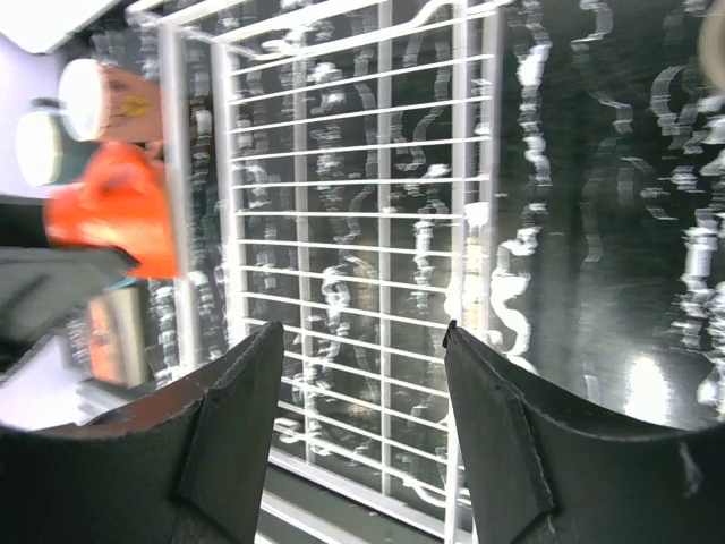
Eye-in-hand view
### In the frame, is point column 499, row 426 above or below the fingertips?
Below

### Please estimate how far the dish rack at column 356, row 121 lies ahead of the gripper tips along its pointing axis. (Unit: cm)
28.0 cm

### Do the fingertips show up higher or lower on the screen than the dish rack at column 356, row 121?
Lower

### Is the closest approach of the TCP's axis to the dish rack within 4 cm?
No

